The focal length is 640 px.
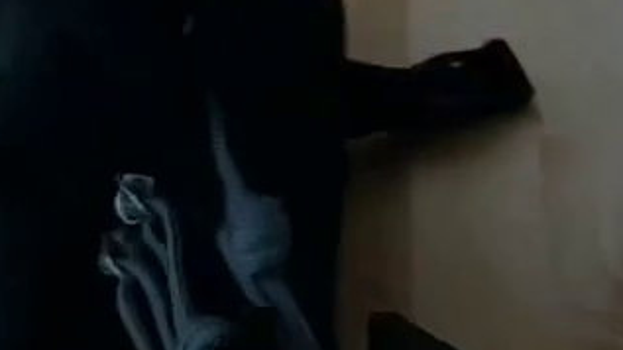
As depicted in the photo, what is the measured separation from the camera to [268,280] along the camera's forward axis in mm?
116

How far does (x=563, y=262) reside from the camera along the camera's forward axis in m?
0.186

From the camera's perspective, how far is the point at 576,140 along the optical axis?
20.8 centimetres

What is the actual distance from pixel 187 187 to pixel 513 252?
115mm

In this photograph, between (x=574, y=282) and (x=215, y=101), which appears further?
(x=574, y=282)

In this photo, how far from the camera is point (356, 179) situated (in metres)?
0.247

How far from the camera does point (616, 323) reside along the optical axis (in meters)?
0.169

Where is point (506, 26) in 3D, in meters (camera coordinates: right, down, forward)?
(0.073, -0.055, 0.254)

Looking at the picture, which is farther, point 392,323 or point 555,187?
point 555,187

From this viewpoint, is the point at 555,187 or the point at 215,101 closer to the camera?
the point at 215,101

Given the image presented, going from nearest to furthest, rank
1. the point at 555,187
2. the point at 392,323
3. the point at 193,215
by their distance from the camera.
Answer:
the point at 392,323, the point at 193,215, the point at 555,187

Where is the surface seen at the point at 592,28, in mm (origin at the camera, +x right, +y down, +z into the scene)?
(95, -49, 232)

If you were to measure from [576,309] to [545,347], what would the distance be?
1.3 cm

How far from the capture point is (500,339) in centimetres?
18.2

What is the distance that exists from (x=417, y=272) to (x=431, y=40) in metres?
0.108

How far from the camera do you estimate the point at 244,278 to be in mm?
117

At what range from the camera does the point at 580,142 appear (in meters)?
0.207

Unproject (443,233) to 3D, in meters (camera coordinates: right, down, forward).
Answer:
(0.042, 0.019, 0.213)

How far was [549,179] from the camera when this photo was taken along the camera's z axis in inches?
8.06

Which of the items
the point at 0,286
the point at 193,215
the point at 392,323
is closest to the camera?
the point at 392,323

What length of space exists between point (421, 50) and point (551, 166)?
0.280 ft

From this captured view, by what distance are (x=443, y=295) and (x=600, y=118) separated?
74mm

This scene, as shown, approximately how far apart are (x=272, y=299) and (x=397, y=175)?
0.423 ft
